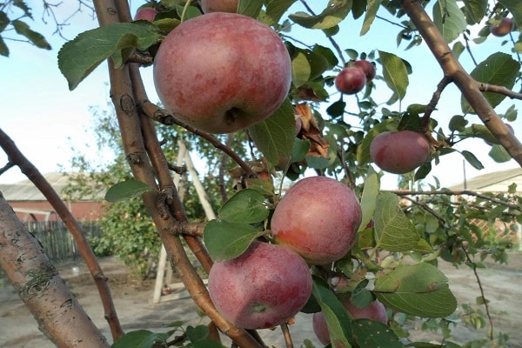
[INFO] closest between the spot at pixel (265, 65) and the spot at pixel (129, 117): The spot at pixel (265, 65)
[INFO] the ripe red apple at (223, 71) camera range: 403 millimeters
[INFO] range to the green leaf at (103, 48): 397 millimeters
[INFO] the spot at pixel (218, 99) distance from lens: 404 millimeters
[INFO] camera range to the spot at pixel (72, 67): 395 millimeters
